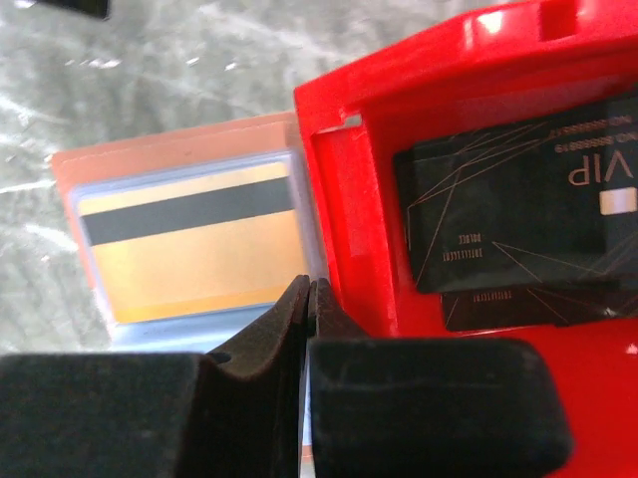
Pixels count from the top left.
Quick one: depth of the spot at pixel [336, 219]? No need to be exact.
Answer:
120 millimeters
In terms of distance to the camera, which is greater: the spot at pixel [494, 306] or the spot at pixel [622, 155]?
Answer:
The spot at pixel [494, 306]
I want to know how far the spot at pixel [194, 404] is from the camera. No need to be exact.
Answer:
31 millimeters
